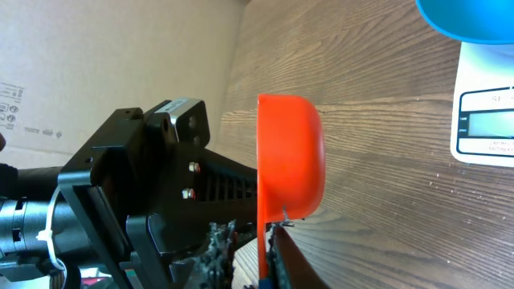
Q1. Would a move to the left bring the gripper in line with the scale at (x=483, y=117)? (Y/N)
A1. N.

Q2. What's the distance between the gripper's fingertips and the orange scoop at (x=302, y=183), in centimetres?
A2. Close to 3.0 centimetres.

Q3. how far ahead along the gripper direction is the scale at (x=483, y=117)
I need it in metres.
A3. Close to 0.139 metres.

